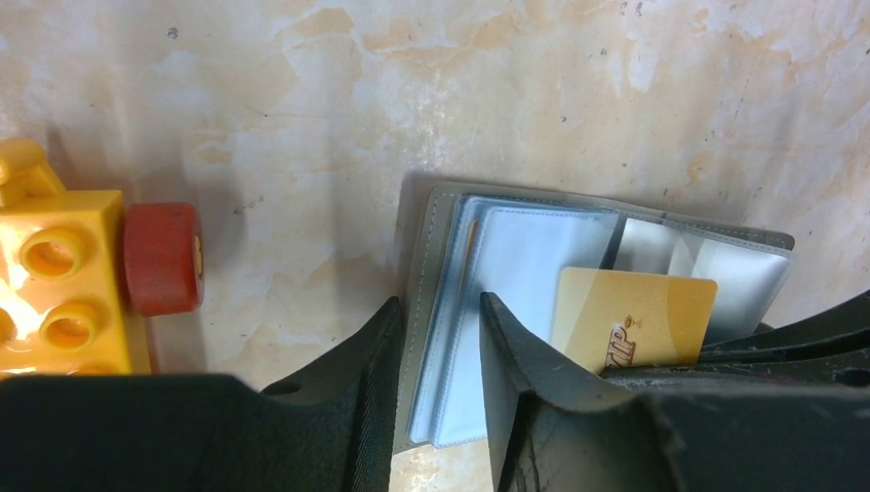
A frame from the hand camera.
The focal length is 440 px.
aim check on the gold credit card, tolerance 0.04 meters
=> no
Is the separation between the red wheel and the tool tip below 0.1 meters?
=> yes
